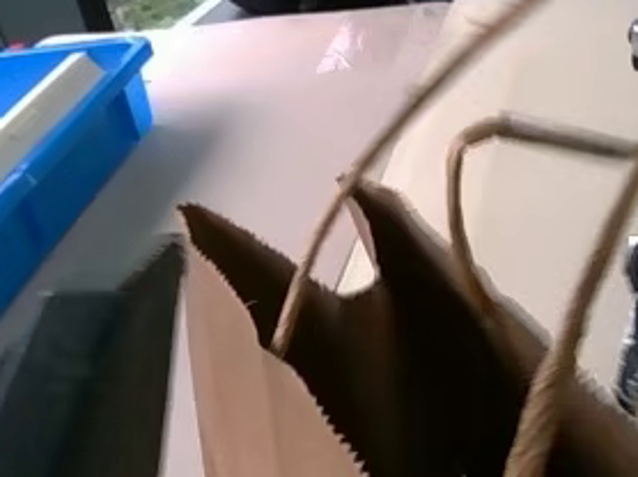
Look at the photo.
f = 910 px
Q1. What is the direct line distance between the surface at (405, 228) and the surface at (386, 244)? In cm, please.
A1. 0.8 cm

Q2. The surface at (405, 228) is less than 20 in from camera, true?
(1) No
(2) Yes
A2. (2) Yes

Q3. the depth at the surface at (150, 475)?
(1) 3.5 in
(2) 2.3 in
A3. (1) 3.5 in

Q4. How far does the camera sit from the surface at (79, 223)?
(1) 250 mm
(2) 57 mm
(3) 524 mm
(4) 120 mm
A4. (3) 524 mm

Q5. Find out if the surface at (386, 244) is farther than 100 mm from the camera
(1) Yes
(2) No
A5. (1) Yes

